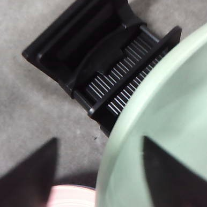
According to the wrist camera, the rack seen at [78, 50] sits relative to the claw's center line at 2 cm up.
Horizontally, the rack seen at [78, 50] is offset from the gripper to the left.
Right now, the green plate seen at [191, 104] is 7 cm from the gripper tips.
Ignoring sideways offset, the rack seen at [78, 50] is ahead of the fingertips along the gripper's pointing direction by 14 cm.
